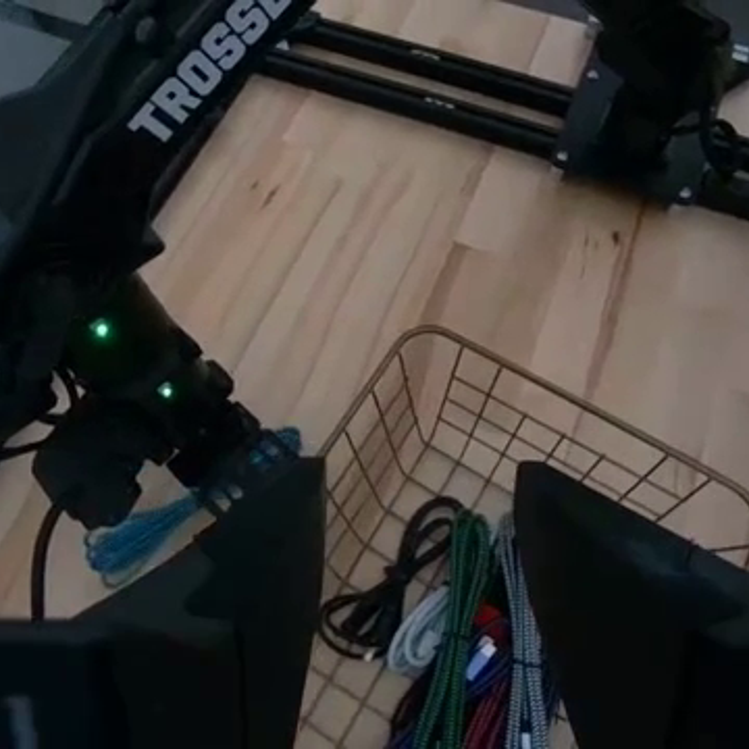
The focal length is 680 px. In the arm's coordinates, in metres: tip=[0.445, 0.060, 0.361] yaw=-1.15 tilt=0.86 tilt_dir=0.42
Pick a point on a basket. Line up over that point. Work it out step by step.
Basket: at (456, 415)
Where the gripper would land: (389, 691)
Offset right in the picture ≈ 0.054 m
Offset up in the picture ≈ 0.189 m
Picture right, in the arm's axes = (cos(yaw), sin(yaw)) = (cos(-1.15), sin(-1.15)) = (0.408, -0.913)
Picture up, in the arm's axes = (-sin(yaw), cos(yaw)) = (0.913, 0.408)
Move = offset right * picture right + offset up * picture up = 0.054 * (0.408, -0.913) + 0.189 * (0.913, 0.408) = (0.195, 0.028) m
New position = tip + move = (0.445, 0.060) + (0.195, 0.028) = (0.640, 0.088) m
Length of the move = sqrt(0.195^2 + 0.028^2) = 0.197 m
Lined up before the move (within 0.02 m)? 0.197 >= 0.02, so no
